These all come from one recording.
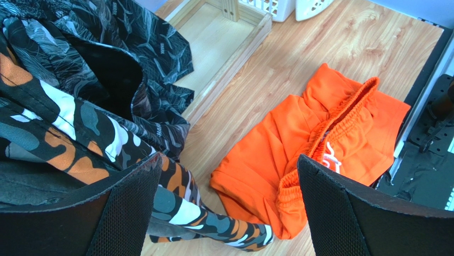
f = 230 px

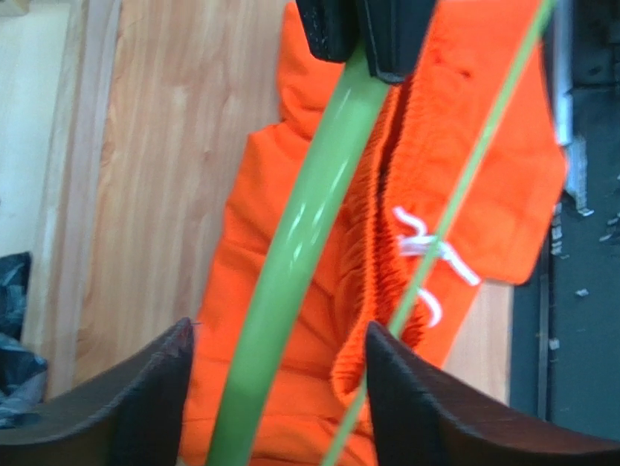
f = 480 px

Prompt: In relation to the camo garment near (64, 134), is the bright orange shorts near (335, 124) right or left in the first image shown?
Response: Right.

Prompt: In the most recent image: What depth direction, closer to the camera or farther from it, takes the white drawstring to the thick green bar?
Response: Closer.

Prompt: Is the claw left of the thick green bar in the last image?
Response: Yes.

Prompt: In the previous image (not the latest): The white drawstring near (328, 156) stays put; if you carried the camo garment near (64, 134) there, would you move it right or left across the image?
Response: Right.

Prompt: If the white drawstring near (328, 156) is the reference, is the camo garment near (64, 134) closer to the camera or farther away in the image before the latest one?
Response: Closer.

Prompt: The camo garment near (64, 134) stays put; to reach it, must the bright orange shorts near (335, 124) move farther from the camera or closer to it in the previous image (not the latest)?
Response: Closer.

